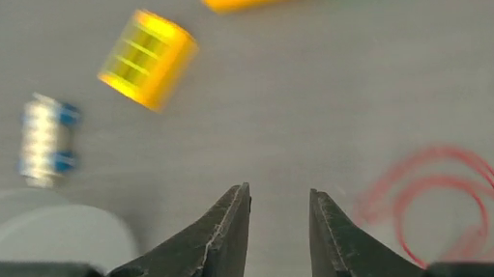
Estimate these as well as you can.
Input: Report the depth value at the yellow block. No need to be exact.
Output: 495 mm
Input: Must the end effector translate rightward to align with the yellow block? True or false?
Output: false
